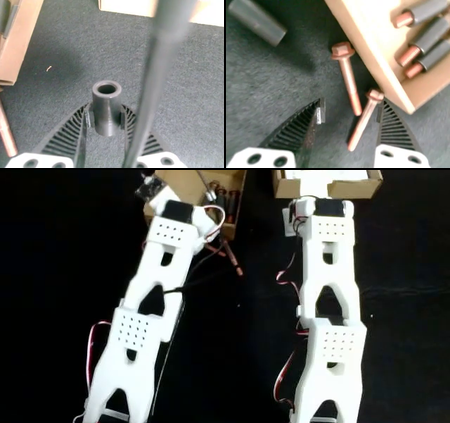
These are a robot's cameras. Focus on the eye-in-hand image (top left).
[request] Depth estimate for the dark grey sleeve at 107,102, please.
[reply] The depth is 10.7 cm.
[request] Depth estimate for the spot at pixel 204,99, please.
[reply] The depth is 19.7 cm.
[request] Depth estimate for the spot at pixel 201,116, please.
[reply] The depth is 19.5 cm.
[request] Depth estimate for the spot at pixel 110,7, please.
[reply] The depth is 19.7 cm.
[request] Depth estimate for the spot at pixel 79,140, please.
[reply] The depth is 9.2 cm.
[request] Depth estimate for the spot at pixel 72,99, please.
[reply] The depth is 19.0 cm.
